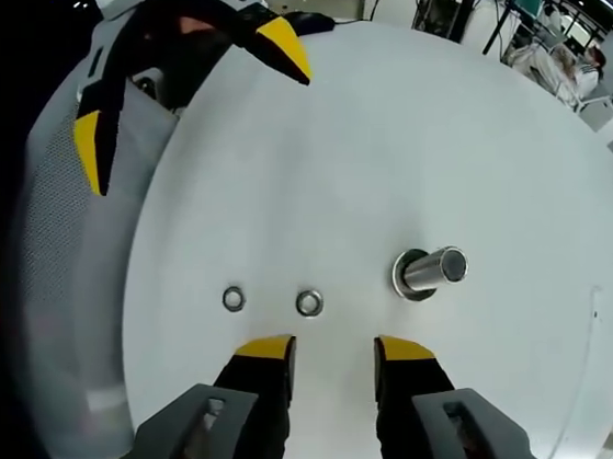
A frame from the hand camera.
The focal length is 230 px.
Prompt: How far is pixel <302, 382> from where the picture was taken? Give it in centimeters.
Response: It's roughly 13.9 centimeters from the lens.

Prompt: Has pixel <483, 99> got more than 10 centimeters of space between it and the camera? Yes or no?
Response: Yes

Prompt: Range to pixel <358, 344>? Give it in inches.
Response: 5.7 inches, roughly.

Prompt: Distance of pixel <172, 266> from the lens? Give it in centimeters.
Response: 17.4 centimeters from the camera.

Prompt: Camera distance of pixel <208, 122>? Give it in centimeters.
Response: Close to 21.9 centimeters.

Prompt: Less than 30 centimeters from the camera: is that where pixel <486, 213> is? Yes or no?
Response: Yes

